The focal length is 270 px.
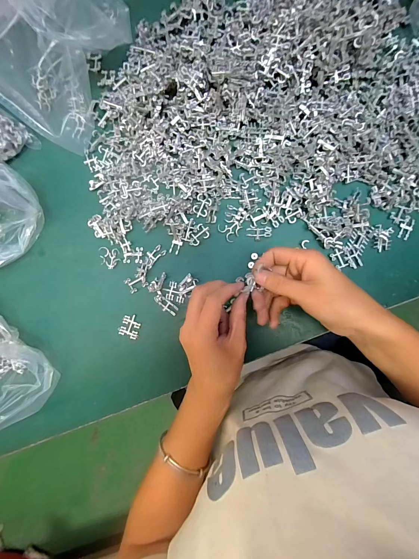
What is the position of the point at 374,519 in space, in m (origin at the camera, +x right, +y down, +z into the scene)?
(0.098, 0.143, 0.162)

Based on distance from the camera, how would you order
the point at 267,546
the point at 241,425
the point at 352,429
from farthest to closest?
the point at 241,425 → the point at 352,429 → the point at 267,546

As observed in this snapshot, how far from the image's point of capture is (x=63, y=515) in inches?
41.53

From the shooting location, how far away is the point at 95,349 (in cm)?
37.0

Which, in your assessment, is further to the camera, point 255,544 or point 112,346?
point 112,346

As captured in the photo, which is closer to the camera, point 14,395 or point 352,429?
point 352,429

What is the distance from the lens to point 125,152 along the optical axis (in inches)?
14.47

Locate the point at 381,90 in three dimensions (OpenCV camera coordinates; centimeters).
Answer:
(22.2, -24.4, 35.2)

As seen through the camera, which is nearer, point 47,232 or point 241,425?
point 241,425

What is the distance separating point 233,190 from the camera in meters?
0.365

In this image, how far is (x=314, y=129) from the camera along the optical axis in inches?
13.58

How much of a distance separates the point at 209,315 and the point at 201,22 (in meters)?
0.404

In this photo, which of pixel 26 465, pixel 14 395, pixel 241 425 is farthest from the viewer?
pixel 26 465

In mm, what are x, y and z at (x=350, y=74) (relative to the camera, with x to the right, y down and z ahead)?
(182, -265, 352)

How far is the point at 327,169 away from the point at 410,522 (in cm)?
33.6

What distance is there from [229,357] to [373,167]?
30.4 cm

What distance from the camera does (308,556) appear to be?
0.157m

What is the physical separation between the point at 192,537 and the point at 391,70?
1.779 ft

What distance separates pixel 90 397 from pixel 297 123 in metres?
0.455

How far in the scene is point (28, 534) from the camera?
3.433 ft

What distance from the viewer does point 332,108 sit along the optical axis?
0.352 meters

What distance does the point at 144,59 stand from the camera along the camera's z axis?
35.9cm

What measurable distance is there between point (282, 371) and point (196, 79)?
37.7cm
